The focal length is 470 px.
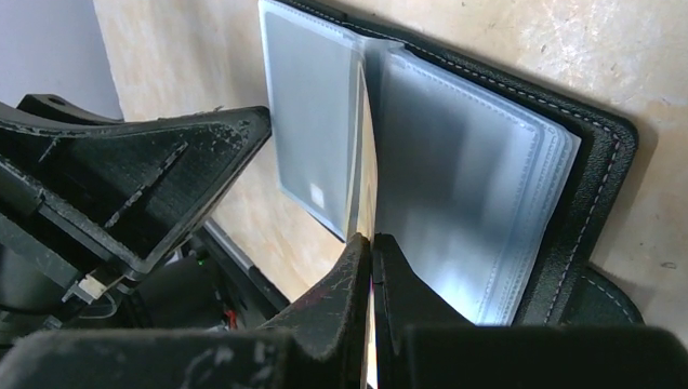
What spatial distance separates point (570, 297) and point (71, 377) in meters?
0.116

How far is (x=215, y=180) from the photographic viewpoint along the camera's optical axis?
0.210 m

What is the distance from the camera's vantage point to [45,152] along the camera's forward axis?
202 millimetres

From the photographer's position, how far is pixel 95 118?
0.237 m

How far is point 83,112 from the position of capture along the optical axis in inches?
9.64

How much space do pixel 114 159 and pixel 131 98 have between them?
0.321m

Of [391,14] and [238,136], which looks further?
[238,136]

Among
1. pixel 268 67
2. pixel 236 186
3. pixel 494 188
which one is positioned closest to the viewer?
pixel 494 188

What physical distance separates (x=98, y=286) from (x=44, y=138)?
0.212 ft

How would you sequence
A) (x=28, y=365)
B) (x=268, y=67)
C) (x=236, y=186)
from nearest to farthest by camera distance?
(x=28, y=365) < (x=268, y=67) < (x=236, y=186)

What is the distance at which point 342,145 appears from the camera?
0.172m

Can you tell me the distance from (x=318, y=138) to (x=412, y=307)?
0.359ft

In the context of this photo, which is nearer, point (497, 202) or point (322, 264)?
point (497, 202)

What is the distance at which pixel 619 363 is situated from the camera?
3.1 cm

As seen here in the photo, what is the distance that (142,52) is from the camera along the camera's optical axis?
15.85 inches

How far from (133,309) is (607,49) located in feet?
1.149

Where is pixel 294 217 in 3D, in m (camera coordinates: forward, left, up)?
(0.259, 0.026, -0.012)

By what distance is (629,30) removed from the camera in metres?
0.091

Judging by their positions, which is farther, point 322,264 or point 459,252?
point 322,264

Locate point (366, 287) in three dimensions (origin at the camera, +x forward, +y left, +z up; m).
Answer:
(0.105, -0.005, -0.021)

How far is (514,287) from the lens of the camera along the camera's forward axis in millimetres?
129

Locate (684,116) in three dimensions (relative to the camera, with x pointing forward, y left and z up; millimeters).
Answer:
(87, -69, 16)

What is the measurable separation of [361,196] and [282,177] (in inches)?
2.59
